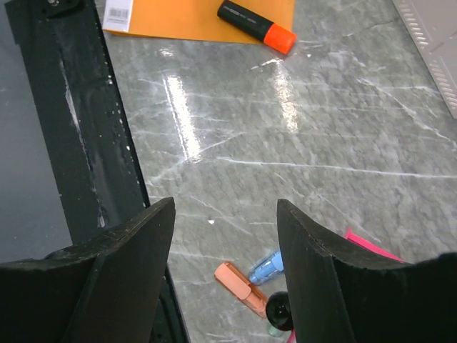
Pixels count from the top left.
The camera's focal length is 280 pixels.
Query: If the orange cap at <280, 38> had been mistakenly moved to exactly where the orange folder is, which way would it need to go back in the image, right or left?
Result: Right.
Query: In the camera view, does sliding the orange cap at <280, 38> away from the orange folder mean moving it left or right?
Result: Right.
